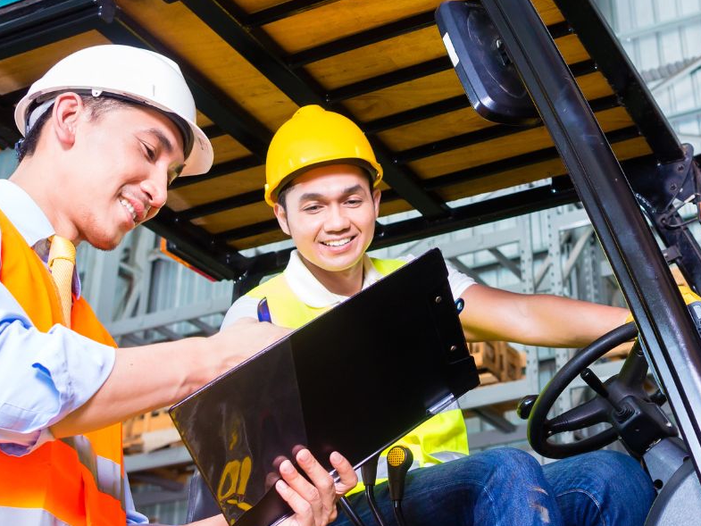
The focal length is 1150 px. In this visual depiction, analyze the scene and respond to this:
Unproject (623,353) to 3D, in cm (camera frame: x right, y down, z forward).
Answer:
(213, 71, 881)

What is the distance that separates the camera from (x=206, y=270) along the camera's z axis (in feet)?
13.0

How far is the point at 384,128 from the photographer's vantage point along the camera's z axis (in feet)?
11.2

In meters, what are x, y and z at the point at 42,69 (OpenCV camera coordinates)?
(-0.79, -0.50, 3.11)

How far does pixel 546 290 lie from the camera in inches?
434

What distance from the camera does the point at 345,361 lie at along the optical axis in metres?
2.26

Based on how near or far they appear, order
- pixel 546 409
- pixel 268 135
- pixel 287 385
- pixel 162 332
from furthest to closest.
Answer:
pixel 162 332
pixel 268 135
pixel 546 409
pixel 287 385

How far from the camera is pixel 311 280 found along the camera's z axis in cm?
328

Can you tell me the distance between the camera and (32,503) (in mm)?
2237

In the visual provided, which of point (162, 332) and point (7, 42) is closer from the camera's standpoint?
point (7, 42)

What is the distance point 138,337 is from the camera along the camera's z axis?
1450 cm

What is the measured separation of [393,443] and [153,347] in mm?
664

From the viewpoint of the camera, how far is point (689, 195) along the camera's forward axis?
313 centimetres

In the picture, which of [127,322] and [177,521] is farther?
[177,521]

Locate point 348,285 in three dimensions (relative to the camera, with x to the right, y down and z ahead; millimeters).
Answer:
(0, 63, 3327)

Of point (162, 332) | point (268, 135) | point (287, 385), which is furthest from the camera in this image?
point (162, 332)

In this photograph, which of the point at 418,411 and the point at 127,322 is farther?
the point at 127,322

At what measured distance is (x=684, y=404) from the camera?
1.88 m

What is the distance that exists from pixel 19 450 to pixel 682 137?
11705 millimetres

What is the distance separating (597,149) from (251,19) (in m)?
1.19

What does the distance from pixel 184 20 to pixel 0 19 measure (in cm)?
45

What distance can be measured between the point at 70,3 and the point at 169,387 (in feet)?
3.74
